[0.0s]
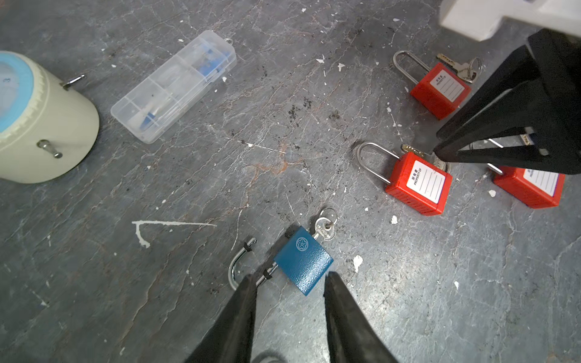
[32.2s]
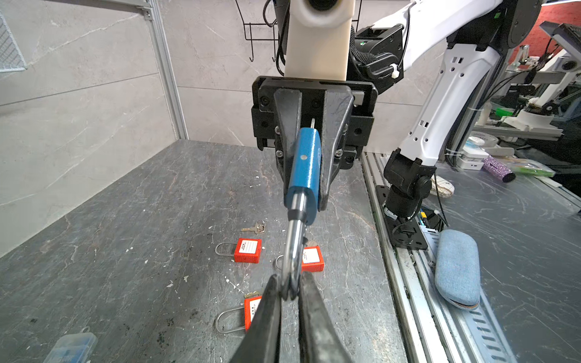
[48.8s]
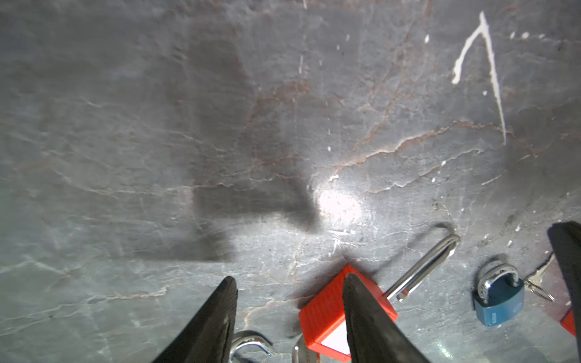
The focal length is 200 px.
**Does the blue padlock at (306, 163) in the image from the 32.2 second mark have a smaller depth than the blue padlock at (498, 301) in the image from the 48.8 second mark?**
Yes

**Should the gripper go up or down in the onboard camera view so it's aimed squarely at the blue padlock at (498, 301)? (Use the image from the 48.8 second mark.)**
down

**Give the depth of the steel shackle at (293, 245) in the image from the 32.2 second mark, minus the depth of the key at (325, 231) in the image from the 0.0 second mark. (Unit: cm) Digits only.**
-9.1

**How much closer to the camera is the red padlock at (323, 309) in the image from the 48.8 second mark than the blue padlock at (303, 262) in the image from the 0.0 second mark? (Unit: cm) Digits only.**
3.9

